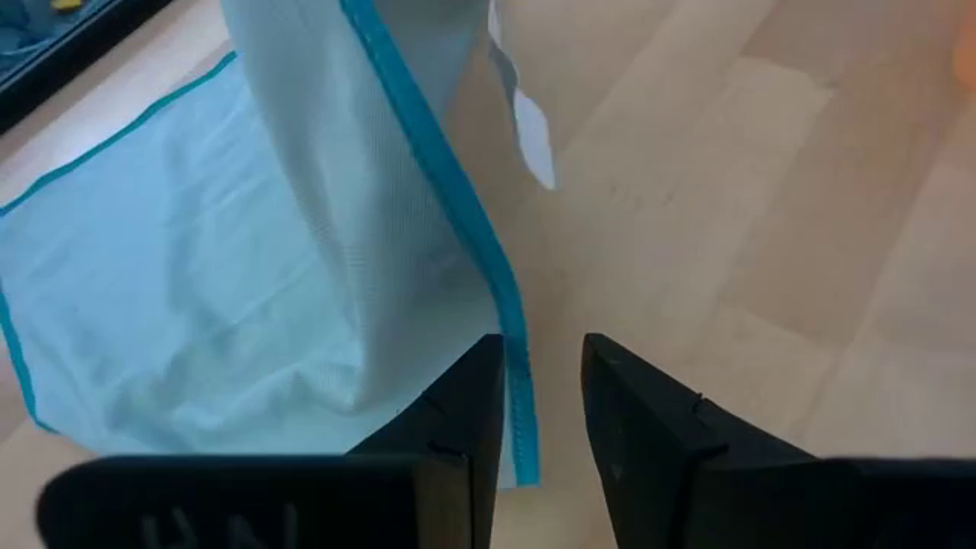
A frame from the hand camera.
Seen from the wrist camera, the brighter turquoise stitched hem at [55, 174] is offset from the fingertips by 12 inches left.
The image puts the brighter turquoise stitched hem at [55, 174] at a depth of 13 inches.
